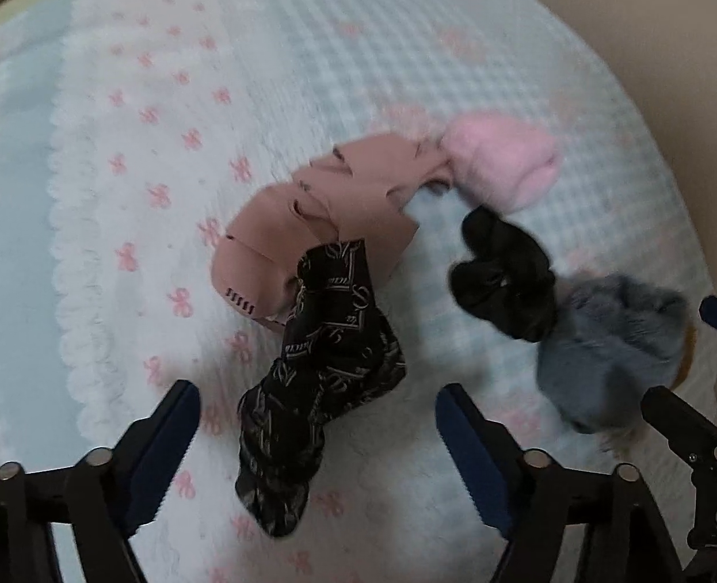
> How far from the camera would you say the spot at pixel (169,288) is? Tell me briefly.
16.4 cm.
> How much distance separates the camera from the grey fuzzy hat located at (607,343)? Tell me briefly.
Somewhere near 14.4 cm.
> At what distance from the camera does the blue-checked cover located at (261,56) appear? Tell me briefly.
Roughly 20.7 cm.
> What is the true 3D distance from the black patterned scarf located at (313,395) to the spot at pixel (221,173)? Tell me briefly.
Approximately 13.4 cm.
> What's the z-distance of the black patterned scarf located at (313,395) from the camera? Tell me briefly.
It's about 12.7 cm away.
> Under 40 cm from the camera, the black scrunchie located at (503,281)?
yes
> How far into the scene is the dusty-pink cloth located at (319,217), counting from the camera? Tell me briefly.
It's roughly 16.0 cm from the lens.
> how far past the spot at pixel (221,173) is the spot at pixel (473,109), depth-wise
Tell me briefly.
The spot at pixel (473,109) is 4.8 cm farther back.
